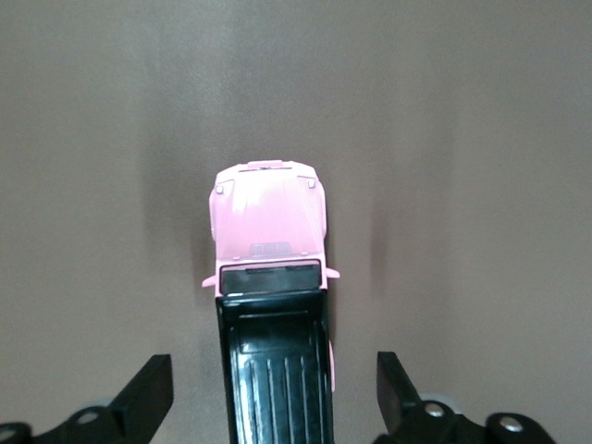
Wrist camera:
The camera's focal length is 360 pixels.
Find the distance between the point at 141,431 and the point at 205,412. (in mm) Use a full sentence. The actual distance between the point at 141,431 and the point at 205,412 is close to 76 mm.
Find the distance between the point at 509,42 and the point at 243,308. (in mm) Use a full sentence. The actual distance between the point at 509,42 and the point at 243,308 is close to 181 mm.
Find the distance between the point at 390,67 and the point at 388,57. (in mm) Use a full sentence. The actual distance between the point at 390,67 and the point at 388,57 is close to 5 mm.
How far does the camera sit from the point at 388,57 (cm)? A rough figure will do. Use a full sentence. From the viewpoint of this photo, the point at 388,57 is 17 cm away.
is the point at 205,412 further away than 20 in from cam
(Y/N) N.
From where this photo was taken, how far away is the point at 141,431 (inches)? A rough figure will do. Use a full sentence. Looking through the camera, the point at 141,431 is about 5 in away.
